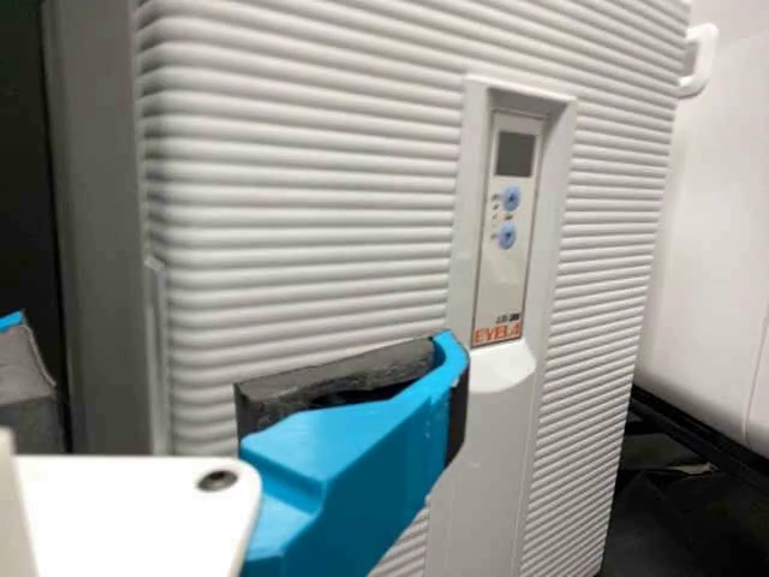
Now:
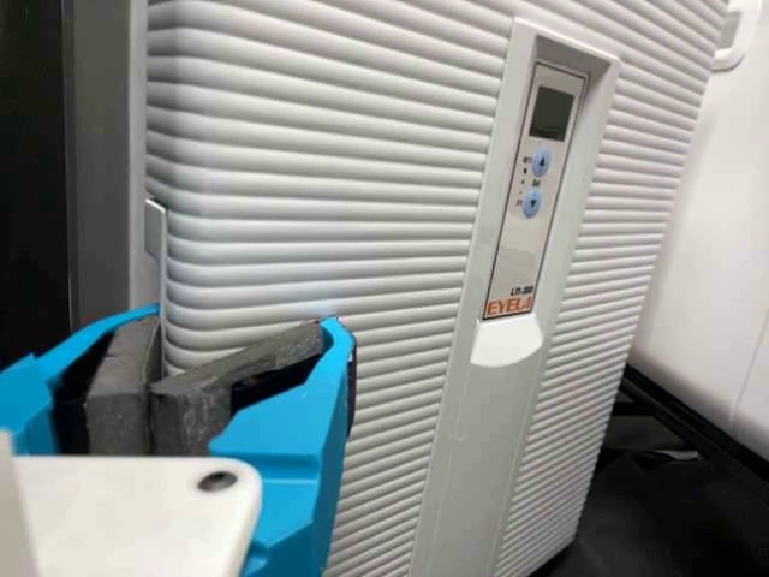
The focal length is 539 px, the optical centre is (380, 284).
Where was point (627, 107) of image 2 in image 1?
[593, 140]
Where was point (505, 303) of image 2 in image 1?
[492, 331]
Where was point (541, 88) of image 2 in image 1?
[501, 132]
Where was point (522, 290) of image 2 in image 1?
[508, 317]
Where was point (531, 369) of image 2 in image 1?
[527, 394]
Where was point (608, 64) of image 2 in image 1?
[565, 104]
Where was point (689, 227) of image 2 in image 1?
[677, 245]
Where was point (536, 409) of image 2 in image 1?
[539, 433]
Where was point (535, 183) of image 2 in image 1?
[507, 217]
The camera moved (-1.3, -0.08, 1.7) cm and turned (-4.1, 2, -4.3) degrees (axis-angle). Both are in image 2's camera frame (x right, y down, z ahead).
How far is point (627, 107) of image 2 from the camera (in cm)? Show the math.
In image 1: (593, 140)
Lens distortion: small
Without the rotation = (593, 140) rotated by (4.1, -2, 4.3) degrees = (587, 116)
Disparity in x = 587 − 627 = -40 px
Pixels from centre = 587 − 380 = 207 px
Depth = (focal length × move right − pixels from centre × move ahead) ÷ disparity = (539 × (-1.3) − 207 × 1.7) ÷ (-40) = (-700.7 − 351.9) ÷ (-40) = -1052.6 ÷ (-40) = 26.3 cm
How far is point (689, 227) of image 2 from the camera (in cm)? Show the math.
In image 1: (677, 245)
Lens distortion: small
Without the rotation = (677, 245) rotated by (4.1, -2, 4.3) degrees = (658, 229)
Disparity in x = 658 − 689 = -31 px
Pixels from centre = 658 − 380 = 278 px
Depth = (focal length × move right − pixels from centre × move ahead) ÷ disparity = (539 × (-1.3) − 278 × 1.7) ÷ (-31) = (-700.7 − 472.6) ÷ (-31) = -1173.3 ÷ (-31) = 37.8 cm
